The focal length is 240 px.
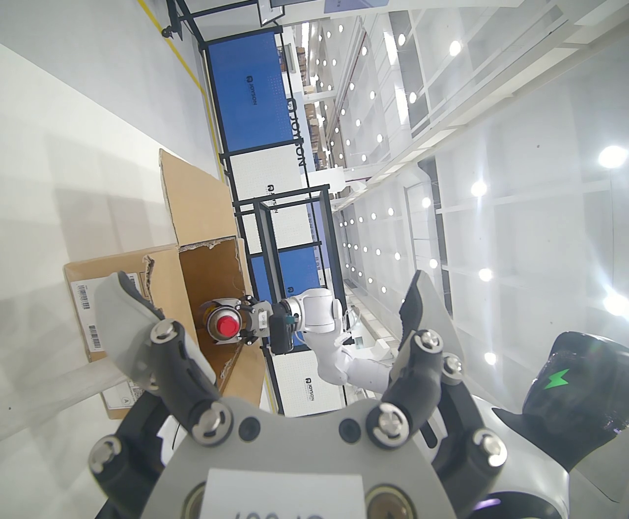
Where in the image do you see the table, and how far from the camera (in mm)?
[59, 161], 307 mm

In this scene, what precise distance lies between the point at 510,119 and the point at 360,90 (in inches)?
140.62

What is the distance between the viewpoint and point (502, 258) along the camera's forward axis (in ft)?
13.018

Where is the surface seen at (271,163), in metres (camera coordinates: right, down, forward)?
(-0.405, -1.402, 3.261)

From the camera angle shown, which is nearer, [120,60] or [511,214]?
[120,60]

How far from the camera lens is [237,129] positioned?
3219 mm

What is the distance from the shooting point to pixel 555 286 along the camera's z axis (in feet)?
10.920

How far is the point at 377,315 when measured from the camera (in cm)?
690.1

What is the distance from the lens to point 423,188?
515.7 cm

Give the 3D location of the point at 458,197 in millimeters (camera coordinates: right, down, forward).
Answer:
(3090, -1306, 4498)

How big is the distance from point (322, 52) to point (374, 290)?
6.488m

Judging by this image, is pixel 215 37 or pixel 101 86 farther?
pixel 215 37

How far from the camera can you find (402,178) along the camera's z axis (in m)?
5.590

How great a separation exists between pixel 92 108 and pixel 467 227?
543.4 centimetres

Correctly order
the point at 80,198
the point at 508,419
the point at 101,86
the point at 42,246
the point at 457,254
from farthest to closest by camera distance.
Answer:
the point at 457,254 → the point at 101,86 → the point at 508,419 → the point at 80,198 → the point at 42,246

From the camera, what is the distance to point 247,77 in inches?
123.27

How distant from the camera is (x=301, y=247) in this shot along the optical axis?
11.164 feet

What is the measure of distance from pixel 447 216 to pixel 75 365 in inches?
225.07
